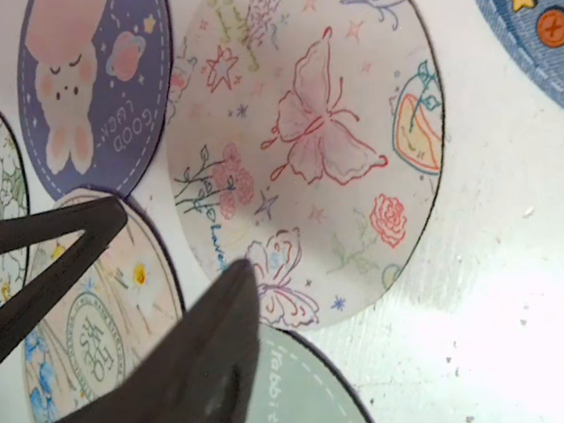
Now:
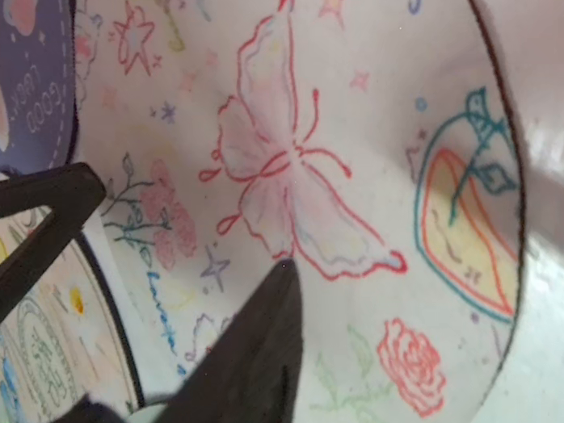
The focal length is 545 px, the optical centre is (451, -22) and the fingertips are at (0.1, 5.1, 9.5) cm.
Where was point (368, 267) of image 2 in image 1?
[366, 169]
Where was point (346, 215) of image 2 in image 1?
[355, 143]
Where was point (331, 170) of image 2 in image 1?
[348, 120]
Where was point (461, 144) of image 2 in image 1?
[416, 90]
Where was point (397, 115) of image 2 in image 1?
[385, 81]
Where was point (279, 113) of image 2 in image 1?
[319, 95]
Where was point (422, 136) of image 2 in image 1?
[397, 90]
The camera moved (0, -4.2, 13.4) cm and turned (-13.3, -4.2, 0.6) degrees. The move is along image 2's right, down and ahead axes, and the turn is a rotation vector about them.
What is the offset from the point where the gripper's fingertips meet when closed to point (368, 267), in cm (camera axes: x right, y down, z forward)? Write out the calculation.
Match in image 1: (366, 169)
Lens distortion: small
With the camera's turn undone = (366, 169) rotated by (13.3, 4.2, -0.6) degrees = (411, 35)
Parallax in y = 35 − 267 = -232 px
Pixels from centre = 35 − (-22) = 57 px
Depth = (focal length × move down − pixels from centre × move ahead) ÷ parallax = (545 × (-4.2) − 57 × 13.4) ÷ (-232) = (-2289 − 763.8) ÷ (-232) = -3052.8 ÷ (-232) = 13.2 cm
Right of the camera ≈ -2.0 cm
Down from the camera ≈ 6.5 cm
From the fingertips = (right, down, depth) − fingertips = (-2.0, 6.5, 13.2) − (0.1, 5.1, 9.5) = (-2.1, 1.4, 3.7) cm
Between the fingers? no
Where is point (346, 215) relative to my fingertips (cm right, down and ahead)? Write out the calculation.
Match in image 1: (355, 143)
Lens distortion: small
With the camera's turn undone = (355, 143) rotated by (13.3, 4.2, -0.6) degrees = (400, 12)
Parallax in y = 12 − 215 = -203 px
Pixels from centre = 12 − (-22) = 34 px
Depth = (focal length × move down − pixels from centre × move ahead) ÷ parallax = (545 × (-4.2) − 34 × 13.4) ÷ (-203) = (-2289 − 455.6) ÷ (-203) = -2744.6 ÷ (-203) = 13.5 cm
Right of the camera ≈ -2.6 cm
Down from the camera ≈ 5.5 cm
From the fingertips = (right, down, depth) − fingertips = (-2.6, 5.5, 13.5) − (0.1, 5.1, 9.5) = (-2.7, 0.4, 4.0) cm
Between the fingers? no
